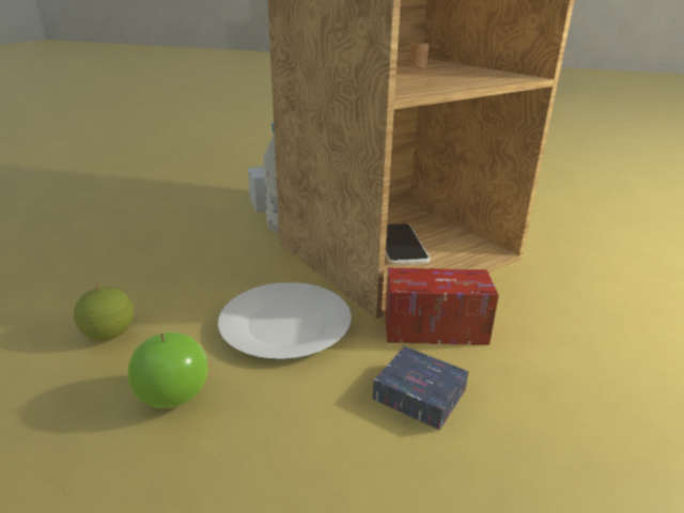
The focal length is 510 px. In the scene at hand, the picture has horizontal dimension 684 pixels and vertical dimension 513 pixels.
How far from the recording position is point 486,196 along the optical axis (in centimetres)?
88.1

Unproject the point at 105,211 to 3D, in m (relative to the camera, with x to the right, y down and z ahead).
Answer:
(-0.472, -0.091, 1.022)

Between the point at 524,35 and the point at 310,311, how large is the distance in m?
0.51

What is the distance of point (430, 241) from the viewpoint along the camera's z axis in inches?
35.52

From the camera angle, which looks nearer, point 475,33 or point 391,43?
point 391,43

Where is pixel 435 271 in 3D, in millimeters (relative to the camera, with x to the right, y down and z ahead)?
(122, 20, 666)

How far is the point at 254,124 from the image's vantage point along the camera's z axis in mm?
1667

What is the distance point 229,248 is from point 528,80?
538 mm

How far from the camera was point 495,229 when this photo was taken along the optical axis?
0.89 metres

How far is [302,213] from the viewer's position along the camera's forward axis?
0.80 metres

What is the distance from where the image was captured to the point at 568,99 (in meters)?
2.11

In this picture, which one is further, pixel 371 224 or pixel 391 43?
pixel 371 224

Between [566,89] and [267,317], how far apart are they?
215.9cm

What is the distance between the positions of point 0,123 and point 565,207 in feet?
5.53

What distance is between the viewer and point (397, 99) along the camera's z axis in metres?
0.58

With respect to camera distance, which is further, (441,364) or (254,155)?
(254,155)

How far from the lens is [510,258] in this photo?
0.85m

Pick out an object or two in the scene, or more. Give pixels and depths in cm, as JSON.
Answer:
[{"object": "box", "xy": [439, 306], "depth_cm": 62.9}, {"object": "phone", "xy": [404, 246], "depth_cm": 86.4}, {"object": "cylinder", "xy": [418, 55], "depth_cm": 79.6}, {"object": "plate", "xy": [284, 320], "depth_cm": 69.2}]
